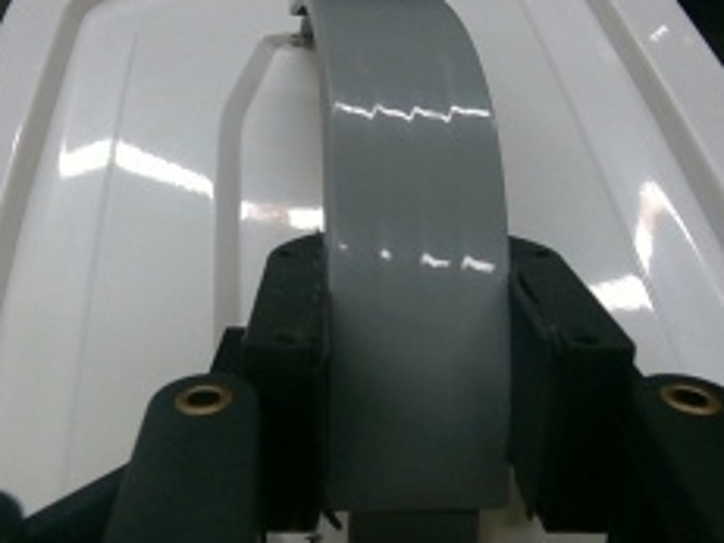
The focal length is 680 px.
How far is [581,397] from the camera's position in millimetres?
72

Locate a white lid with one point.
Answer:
(656, 211)

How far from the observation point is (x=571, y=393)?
7.2 cm

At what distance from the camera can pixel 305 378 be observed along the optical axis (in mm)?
71

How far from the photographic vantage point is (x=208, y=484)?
5.7 cm

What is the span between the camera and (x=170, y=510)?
55 millimetres

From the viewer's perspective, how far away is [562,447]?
0.07m
